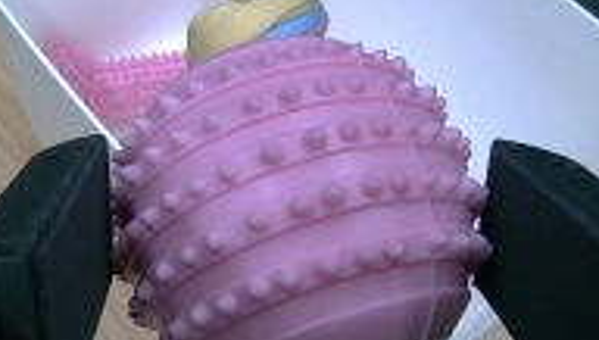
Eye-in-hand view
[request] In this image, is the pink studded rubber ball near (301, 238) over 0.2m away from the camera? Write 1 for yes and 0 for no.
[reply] 0
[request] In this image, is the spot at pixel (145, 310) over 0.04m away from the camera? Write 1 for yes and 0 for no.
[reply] 1
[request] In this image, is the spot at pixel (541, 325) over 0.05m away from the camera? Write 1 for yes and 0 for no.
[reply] 1
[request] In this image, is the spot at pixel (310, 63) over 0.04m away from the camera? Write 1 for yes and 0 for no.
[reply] 1
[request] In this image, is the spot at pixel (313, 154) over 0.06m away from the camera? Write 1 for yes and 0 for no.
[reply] 1
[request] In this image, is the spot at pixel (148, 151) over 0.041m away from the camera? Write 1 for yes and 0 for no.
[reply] 1
